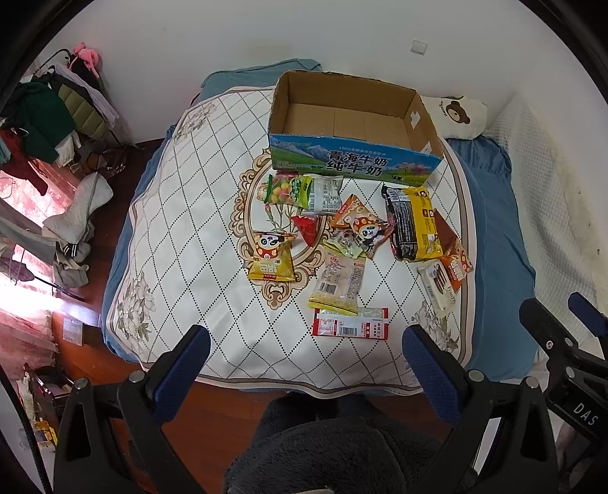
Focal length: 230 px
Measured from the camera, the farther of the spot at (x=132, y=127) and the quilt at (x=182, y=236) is the spot at (x=132, y=127).
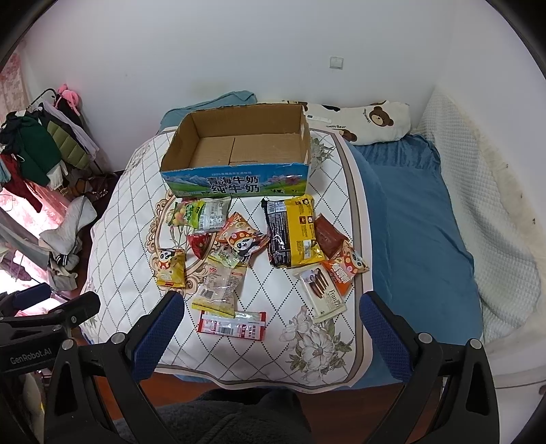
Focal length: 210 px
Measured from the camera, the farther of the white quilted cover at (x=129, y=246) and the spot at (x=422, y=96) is the spot at (x=422, y=96).
